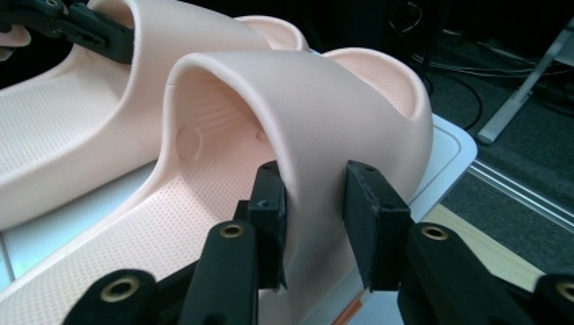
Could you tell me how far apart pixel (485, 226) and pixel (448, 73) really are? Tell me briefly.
approx 95 cm
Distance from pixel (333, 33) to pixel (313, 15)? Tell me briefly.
About 13 cm.
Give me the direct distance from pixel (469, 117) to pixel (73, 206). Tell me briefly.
Straight line: 162 cm.
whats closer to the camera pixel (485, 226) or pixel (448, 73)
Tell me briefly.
Should be pixel (485, 226).
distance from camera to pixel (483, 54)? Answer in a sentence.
The camera is 175 cm from pixel (483, 54).
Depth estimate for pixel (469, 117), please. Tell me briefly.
Depth: 142 cm.
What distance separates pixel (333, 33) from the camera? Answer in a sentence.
It's 149 cm away.
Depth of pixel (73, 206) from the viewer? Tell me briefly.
Close to 19 cm.
